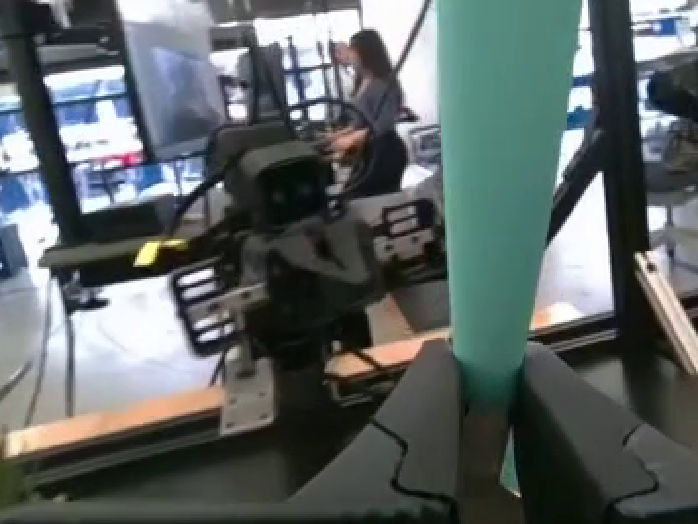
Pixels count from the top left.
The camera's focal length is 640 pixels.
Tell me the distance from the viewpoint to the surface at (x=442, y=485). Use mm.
61 millimeters

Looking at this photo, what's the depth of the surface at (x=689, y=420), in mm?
502 millimeters

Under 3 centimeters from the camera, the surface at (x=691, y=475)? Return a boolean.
false

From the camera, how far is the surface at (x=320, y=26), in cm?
477.7 centimeters

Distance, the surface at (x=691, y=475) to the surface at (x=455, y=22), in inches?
2.0 inches

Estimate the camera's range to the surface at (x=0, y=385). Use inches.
143.8 inches

